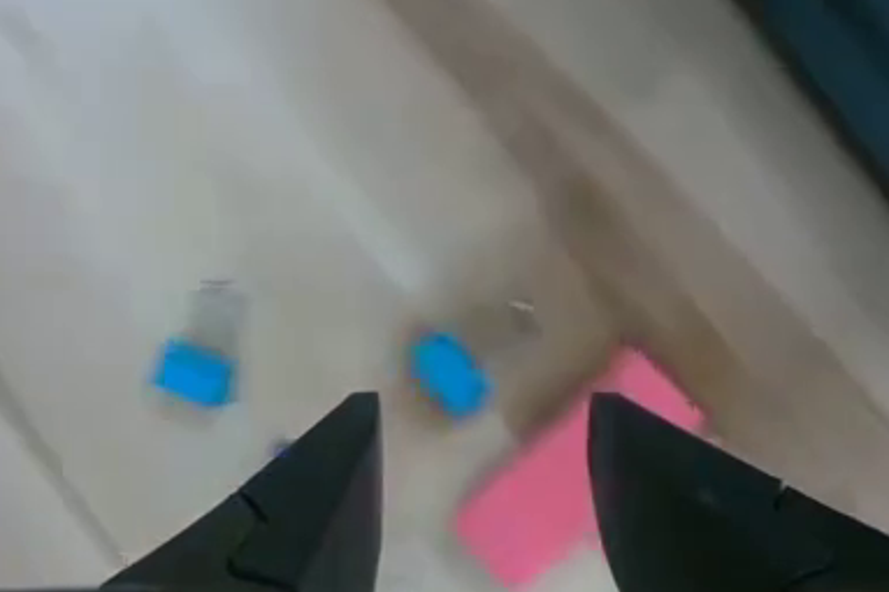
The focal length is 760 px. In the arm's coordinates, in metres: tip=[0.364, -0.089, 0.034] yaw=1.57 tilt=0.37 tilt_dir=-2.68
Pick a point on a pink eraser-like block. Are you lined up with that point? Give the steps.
Pink eraser-like block: pixel (523, 521)
Spot straight below the gripper: (521, 382)
Gap right in the picture: about 0.001 m
Gap up in the picture: about -0.026 m
Picture right, in the arm's axes = (cos(yaw), sin(yaw)) = (cos(1.57), sin(1.57)) = (0.001, 1.000)
Picture up, in the arm's axes = (-sin(yaw), cos(yaw)) = (-1.000, 0.001)
Move = gap right * picture right + gap up * picture up = 0.001 * (0.001, 1.000) + (-0.026) * (-1.000, 0.001) = (0.026, 0.001) m
Target = tip + move = (0.364, -0.089) + (0.026, 0.001) = (0.390, -0.088) m
Distance to move = sqrt(0.026^2 + 0.001^2) = 0.026 m
Lined up (within 0.02 m)? 0.026 >= 0.02, so no
